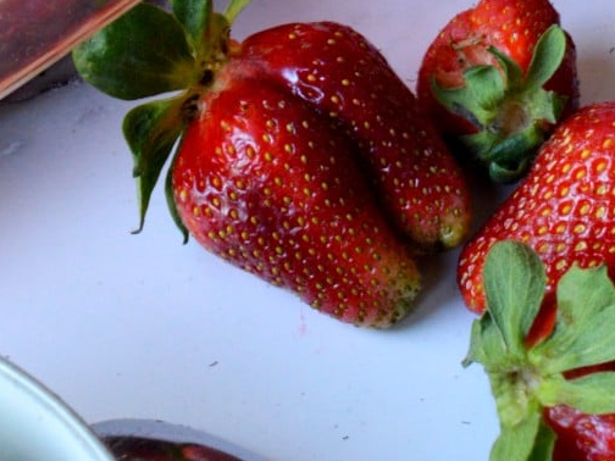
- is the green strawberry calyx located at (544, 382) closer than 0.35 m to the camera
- no
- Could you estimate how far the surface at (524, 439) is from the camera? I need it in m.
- about 0.469 m
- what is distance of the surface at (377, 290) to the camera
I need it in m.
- about 0.511 m
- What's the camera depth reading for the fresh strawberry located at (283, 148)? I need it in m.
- about 0.499 m
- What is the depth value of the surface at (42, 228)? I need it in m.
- about 0.542 m
